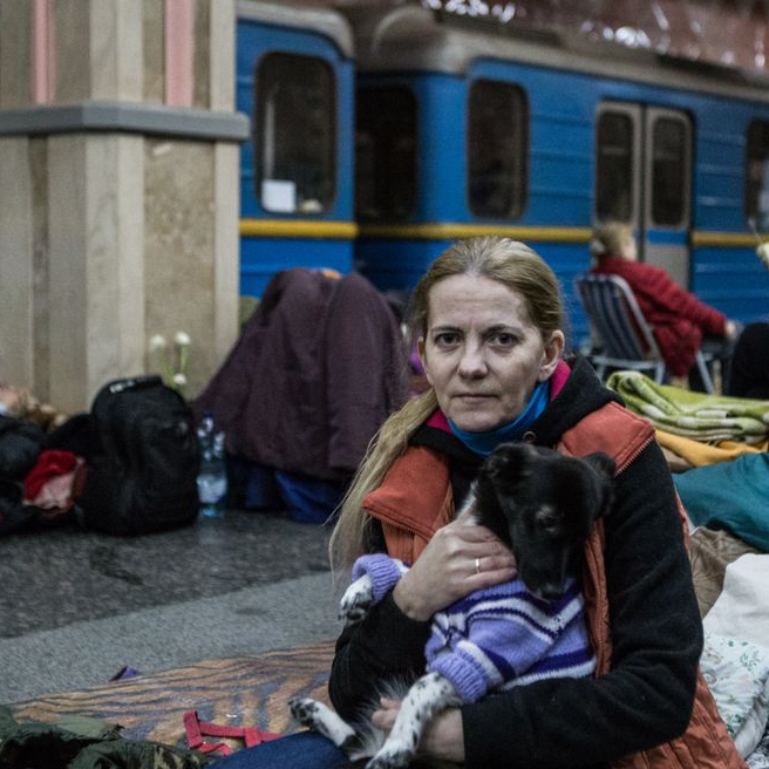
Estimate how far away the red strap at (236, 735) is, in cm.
370.1
